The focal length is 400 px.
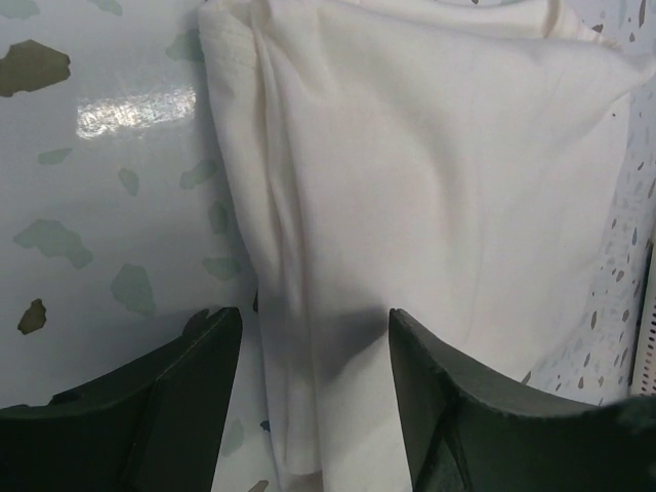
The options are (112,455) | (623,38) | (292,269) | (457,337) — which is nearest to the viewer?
(112,455)

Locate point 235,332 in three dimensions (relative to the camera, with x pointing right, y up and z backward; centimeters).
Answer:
(-3.4, -2.9, -13.7)

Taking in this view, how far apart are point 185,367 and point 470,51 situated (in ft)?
0.50

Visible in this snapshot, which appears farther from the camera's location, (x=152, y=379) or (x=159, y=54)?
(x=159, y=54)

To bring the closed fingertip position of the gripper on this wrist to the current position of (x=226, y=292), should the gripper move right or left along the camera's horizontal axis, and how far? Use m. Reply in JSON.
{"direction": "left", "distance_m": 0.032}

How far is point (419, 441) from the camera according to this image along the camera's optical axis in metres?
0.10

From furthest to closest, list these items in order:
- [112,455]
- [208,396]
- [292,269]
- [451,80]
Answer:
1. [451,80]
2. [292,269]
3. [208,396]
4. [112,455]

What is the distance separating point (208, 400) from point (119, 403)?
0.153 feet

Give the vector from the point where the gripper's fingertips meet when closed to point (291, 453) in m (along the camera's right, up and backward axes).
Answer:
(-0.009, -0.057, -0.010)

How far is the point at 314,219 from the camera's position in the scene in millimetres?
129

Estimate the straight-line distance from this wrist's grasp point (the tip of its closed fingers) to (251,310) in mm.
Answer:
26

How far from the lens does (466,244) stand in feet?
0.62

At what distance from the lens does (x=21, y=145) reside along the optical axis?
0.340ft

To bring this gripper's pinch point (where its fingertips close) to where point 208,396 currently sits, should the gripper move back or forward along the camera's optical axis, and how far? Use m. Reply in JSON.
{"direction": "back", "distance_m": 0.040}

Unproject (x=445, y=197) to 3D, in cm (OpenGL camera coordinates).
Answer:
(4.8, 2.2, -17.3)

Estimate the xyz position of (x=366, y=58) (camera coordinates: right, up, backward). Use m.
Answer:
(0.011, 0.064, -0.133)

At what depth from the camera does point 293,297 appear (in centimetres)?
13.5

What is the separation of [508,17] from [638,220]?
31.5 centimetres

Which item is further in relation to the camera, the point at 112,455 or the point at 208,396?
the point at 208,396

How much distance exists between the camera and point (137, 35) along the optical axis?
11.4 cm

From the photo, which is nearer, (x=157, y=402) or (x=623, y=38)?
(x=157, y=402)

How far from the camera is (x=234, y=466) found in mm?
168

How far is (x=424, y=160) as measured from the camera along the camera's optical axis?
161 millimetres

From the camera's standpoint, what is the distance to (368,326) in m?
0.15

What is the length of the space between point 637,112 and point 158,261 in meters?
0.41

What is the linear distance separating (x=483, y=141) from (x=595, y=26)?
0.18m
